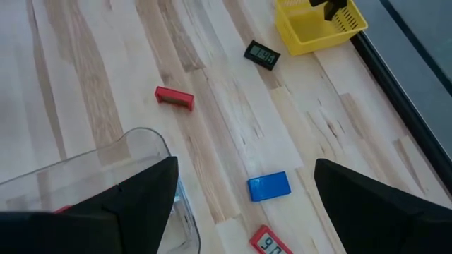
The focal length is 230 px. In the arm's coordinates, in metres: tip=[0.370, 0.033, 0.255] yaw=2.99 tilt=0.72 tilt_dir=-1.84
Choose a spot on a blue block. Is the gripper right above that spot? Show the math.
Blue block: at (269, 186)
Spot straight below the gripper: (215, 199)
Gap right in the picture: about 0.083 m
Gap up in the picture: about 0.018 m
Picture right, in the arm's axes = (cos(yaw), sin(yaw)) = (cos(2.99), sin(2.99)) = (-0.989, 0.151)
Picture up, in the arm's axes = (-sin(yaw), cos(yaw)) = (-0.151, -0.989)
Move = gap right * picture right + gap up * picture up = 0.083 * (-0.989, 0.151) + 0.018 * (-0.151, -0.989) = (-0.085, -0.005) m
Goal = tip + move = (0.370, 0.033) + (-0.085, -0.005) = (0.285, 0.028) m
Distance to move = sqrt((-0.085)^2 + (-0.005)^2) = 0.085 m
Lined up (within 0.02 m)? 0.085 >= 0.02, so no
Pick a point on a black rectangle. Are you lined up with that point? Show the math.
Black rectangle: at (259, 53)
Spot straight below the gripper: (215, 199)
Gap right in the picture: about 0.079 m
Gap up in the picture: about 0.266 m
Picture right, in the arm's axes = (cos(yaw), sin(yaw)) = (cos(2.99), sin(2.99)) = (-0.989, 0.151)
Picture up, in the arm's axes = (-sin(yaw), cos(yaw)) = (-0.151, -0.989)
Move = gap right * picture right + gap up * picture up = 0.079 * (-0.989, 0.151) + 0.266 * (-0.151, -0.989) = (-0.118, -0.251) m
Goal = tip + move = (0.370, 0.033) + (-0.118, -0.251) = (0.252, -0.218) m
Distance to move = sqrt((-0.118)^2 + (-0.251)^2) = 0.277 m
Lined up (within 0.02 m)? 0.277 >= 0.02, so no
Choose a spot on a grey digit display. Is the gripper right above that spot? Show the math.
Grey digit display: at (267, 243)
Spot straight below the gripper: (215, 199)
Gap right in the picture: about 0.077 m
Gap up in the picture: about -0.064 m
Picture right, in the arm's axes = (cos(yaw), sin(yaw)) = (cos(2.99), sin(2.99)) = (-0.989, 0.151)
Picture up, in the arm's axes = (-sin(yaw), cos(yaw)) = (-0.151, -0.989)
Move = gap right * picture right + gap up * picture up = 0.077 * (-0.989, 0.151) + (-0.064) * (-0.151, -0.989) = (-0.066, 0.075) m
Goal = tip + move = (0.370, 0.033) + (-0.066, 0.075) = (0.304, 0.108) m
Distance to move = sqrt((-0.066)^2 + 0.075^2) = 0.100 m
Lined up (within 0.02 m)? 0.100 >= 0.02, so no
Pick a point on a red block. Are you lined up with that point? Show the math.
Red block: at (181, 99)
Spot straight below the gripper: (215, 199)
Gap right in the picture: about -0.061 m
Gap up in the picture: about 0.152 m
Picture right, in the arm's axes = (cos(yaw), sin(yaw)) = (cos(2.99), sin(2.99)) = (-0.989, 0.151)
Picture up, in the arm's axes = (-sin(yaw), cos(yaw)) = (-0.151, -0.989)
Move = gap right * picture right + gap up * picture up = -0.061 * (-0.989, 0.151) + 0.152 * (-0.151, -0.989) = (0.037, -0.160) m
Goal = tip + move = (0.370, 0.033) + (0.037, -0.160) = (0.407, -0.127) m
Distance to move = sqrt(0.037^2 + (-0.160)^2) = 0.164 m
Lined up (within 0.02 m)? 0.164 >= 0.02, so no
